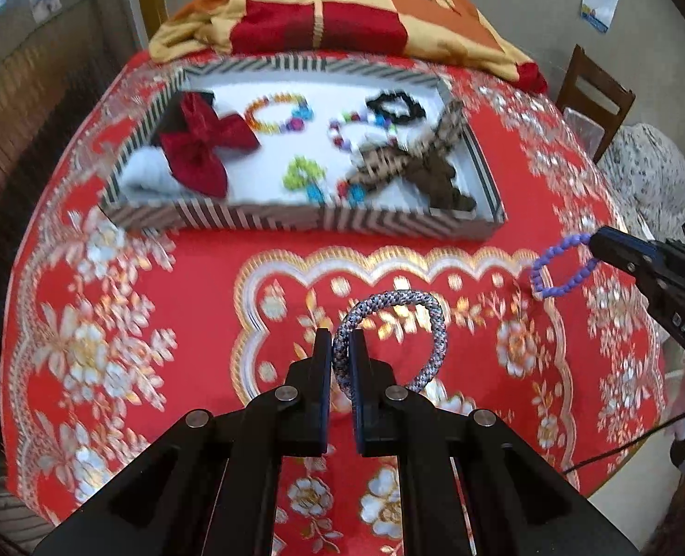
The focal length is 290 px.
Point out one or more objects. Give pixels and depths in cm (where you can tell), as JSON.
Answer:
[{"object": "striped tray", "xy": [230, 220], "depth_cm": 19.3}, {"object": "grey braided bracelet", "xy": [427, 311]}]

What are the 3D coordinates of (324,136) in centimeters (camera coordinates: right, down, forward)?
(-1.7, -13.7, 25.4)

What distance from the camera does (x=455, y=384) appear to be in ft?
0.600

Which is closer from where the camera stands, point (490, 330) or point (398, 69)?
point (490, 330)

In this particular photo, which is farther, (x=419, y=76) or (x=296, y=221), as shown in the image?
(x=419, y=76)

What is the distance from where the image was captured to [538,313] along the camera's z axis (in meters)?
0.212

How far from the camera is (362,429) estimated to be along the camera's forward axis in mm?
72

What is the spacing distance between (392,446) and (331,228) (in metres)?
0.164

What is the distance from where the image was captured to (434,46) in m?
0.335

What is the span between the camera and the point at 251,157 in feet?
0.769

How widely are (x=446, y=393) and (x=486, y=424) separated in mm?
127

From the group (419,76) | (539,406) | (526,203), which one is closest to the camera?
(539,406)

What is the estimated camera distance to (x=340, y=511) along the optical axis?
0.142 meters

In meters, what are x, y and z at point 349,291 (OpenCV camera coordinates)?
(0.005, 0.009, 0.200)

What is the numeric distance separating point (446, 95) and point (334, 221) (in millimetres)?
233

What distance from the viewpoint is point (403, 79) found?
290 millimetres

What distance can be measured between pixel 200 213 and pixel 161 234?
0.051 meters

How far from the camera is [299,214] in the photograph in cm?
18.9
